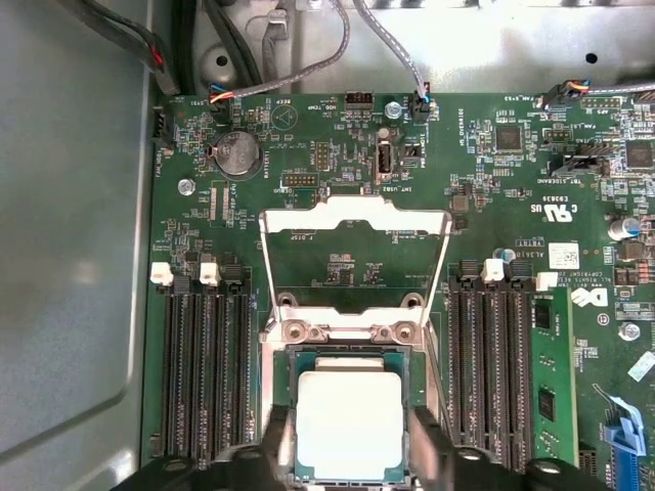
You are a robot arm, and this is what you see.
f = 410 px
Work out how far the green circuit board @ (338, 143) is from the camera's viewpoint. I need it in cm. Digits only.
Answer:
18.5
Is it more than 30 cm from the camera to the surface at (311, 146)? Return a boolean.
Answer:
false
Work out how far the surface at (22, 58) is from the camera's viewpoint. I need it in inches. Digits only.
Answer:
4.5
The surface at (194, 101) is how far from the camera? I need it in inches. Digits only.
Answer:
7.5
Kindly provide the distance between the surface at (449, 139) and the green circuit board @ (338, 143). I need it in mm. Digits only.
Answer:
51
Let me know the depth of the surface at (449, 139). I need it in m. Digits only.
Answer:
0.184
